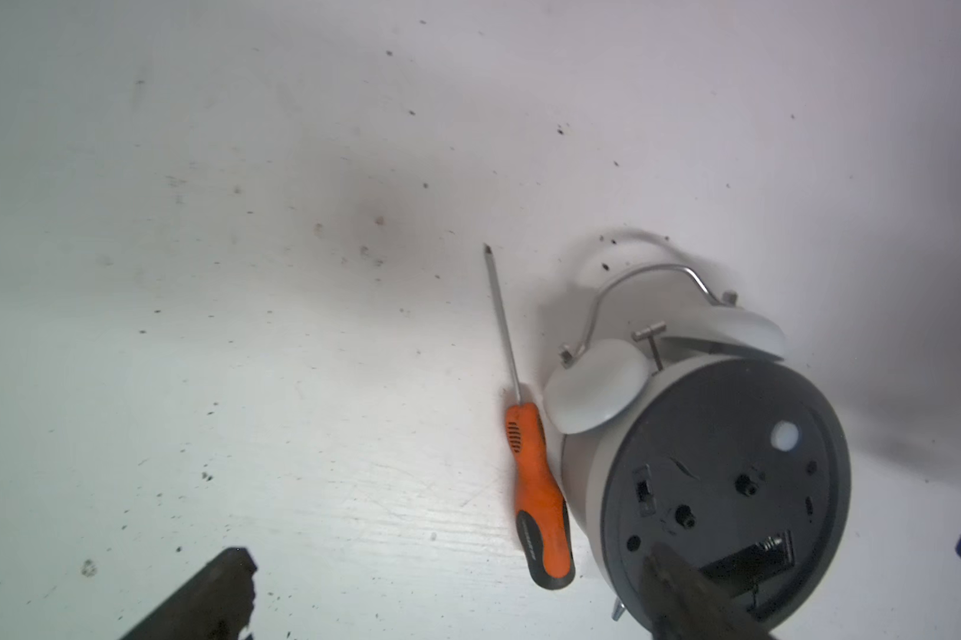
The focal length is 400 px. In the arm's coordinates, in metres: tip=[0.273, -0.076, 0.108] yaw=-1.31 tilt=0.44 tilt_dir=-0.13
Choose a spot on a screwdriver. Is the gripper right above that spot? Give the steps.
Screwdriver: pixel (542, 509)
Going straight down, the gripper lands at: (410, 432)
Error right in the picture ≈ 0.059 m
Error up in the picture ≈ -0.031 m
Picture right, in the arm's axes = (cos(yaw), sin(yaw)) = (cos(-1.31), sin(-1.31)) = (0.258, -0.966)
Picture up, in the arm's axes = (-sin(yaw), cos(yaw)) = (0.966, 0.258)
Move = error right × picture right + error up × picture up = 0.059 × (0.258, -0.966) + (-0.031) × (0.966, 0.258) = (-0.015, -0.065) m
New position = tip + move = (0.273, -0.076) + (-0.015, -0.065) = (0.258, -0.141) m
Distance to move = √((-0.015)² + (-0.065)²) = 0.067 m
Lined up (within 0.02 m)? 0.067 ≥ 0.02, so no
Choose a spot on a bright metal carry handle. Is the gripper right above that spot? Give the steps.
Bright metal carry handle: pixel (620, 278)
Going straight down, the gripper lands at: (410, 432)
Error right in the picture ≈ 0.110 m
Error up in the picture ≈ 0.071 m
Picture right, in the arm's axes = (cos(yaw), sin(yaw)) = (cos(-1.31), sin(-1.31)) = (0.258, -0.966)
Picture up, in the arm's axes = (-sin(yaw), cos(yaw)) = (0.966, 0.258)
Move = error right × picture right + error up × picture up = 0.110 × (0.258, -0.966) + 0.071 × (0.966, 0.258) = (0.097, -0.088) m
New position = tip + move = (0.273, -0.076) + (0.097, -0.088) = (0.370, -0.164) m
Distance to move = √(0.097² + (-0.088)²) = 0.131 m
Lined up (within 0.02 m)? 0.131 ≥ 0.02, so no
